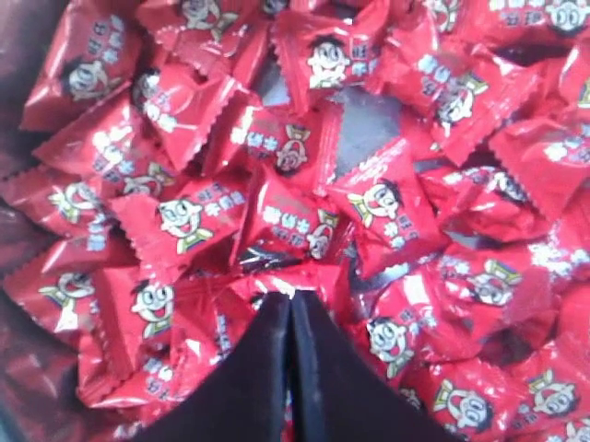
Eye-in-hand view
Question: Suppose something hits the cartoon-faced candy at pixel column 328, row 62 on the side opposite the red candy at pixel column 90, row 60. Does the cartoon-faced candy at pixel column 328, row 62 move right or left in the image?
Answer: left

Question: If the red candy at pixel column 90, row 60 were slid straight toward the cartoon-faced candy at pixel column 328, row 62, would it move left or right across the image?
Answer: right

